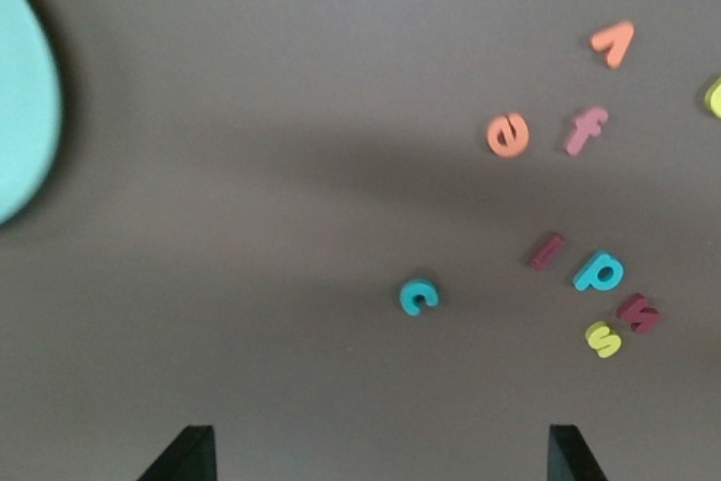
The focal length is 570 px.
[request] Measure the gap from the fingertips to the green plate located at (5,100). Reply in plain English.
[reply] Measured at the fingertips, my distance to the green plate located at (5,100) is 31.2 cm.
